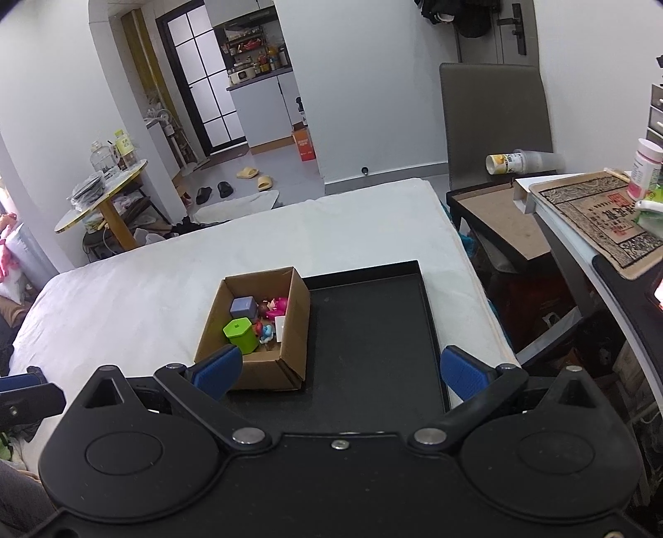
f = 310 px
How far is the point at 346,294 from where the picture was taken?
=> 23.5 inches.
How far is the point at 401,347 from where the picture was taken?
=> 19.2 inches.
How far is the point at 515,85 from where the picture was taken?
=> 28.2 inches.
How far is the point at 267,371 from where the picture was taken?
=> 16.3 inches.
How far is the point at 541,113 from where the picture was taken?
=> 29.5 inches.
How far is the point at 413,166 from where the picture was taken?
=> 70.1 inches.
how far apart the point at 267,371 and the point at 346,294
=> 9.3 inches.
